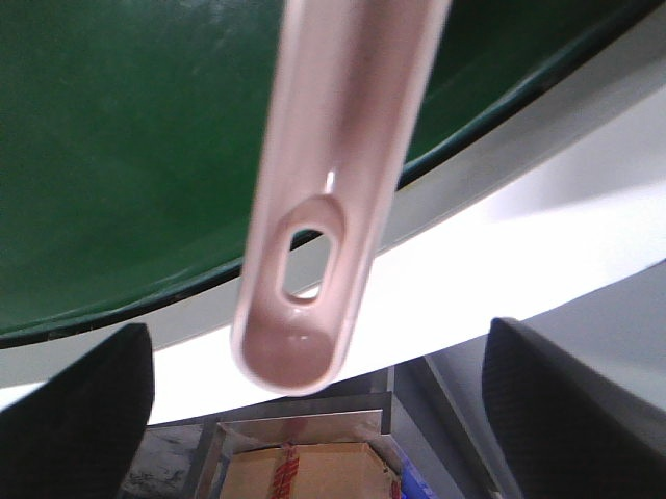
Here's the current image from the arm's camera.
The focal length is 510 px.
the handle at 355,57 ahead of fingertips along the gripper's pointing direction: 15 mm.
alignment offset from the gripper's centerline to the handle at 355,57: Right 8 mm and up 66 mm.
